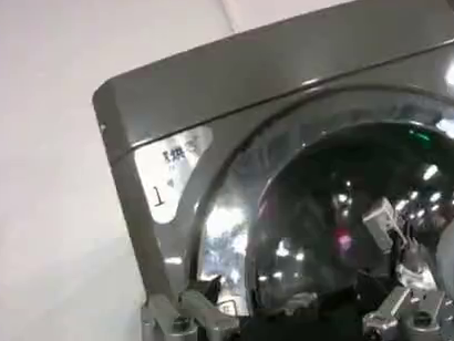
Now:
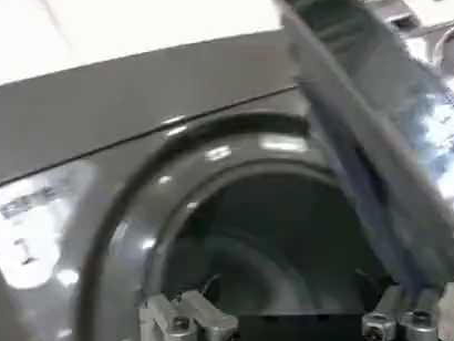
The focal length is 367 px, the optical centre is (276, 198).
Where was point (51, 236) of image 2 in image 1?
[179, 186]
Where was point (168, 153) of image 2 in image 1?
[273, 123]
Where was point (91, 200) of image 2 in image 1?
[209, 160]
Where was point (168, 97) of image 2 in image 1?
[281, 70]
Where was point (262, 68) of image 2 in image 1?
[379, 36]
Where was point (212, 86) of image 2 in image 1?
[323, 58]
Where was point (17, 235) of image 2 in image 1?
[156, 182]
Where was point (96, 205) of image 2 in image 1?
[212, 164]
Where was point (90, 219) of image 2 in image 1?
[206, 176]
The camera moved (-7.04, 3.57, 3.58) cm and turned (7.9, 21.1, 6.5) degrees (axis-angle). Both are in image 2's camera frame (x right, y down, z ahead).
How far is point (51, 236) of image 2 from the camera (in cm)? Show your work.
In image 1: (179, 186)
Lens distortion: small
With the camera's turn undone = (179, 186) rotated by (-7.9, -21.1, -6.5) degrees = (11, 262)
Disparity in x = 11 − 51 = -40 px
Pixels from centre = 11 − 276 = -265 px
Depth = (focal length × move right − pixels from centre × move ahead) ÷ disparity = (367 × (-7.04) − (-265) × 3.58) ÷ (-40) = (-2583.68 − (-948.7)) ÷ (-40) = -1634.98 ÷ (-40) = 40.9 cm
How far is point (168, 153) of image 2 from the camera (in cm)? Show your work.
In image 1: (273, 123)
Lens distortion: small
With the camera's turn undone = (273, 123) rotated by (-7.9, -21.1, -6.5) degrees = (126, 180)
Disparity in x = 126 − 168 = -42 px
Pixels from centre = 126 − 276 = -150 px
Depth = (focal length × move right − pixels from centre × move ahead) ÷ disparity = (367 × (-7.04) − (-150) × 3.58) ÷ (-42) = (-2583.68 − (-537)) ÷ (-42) = -2046.68 ÷ (-42) = 48.7 cm
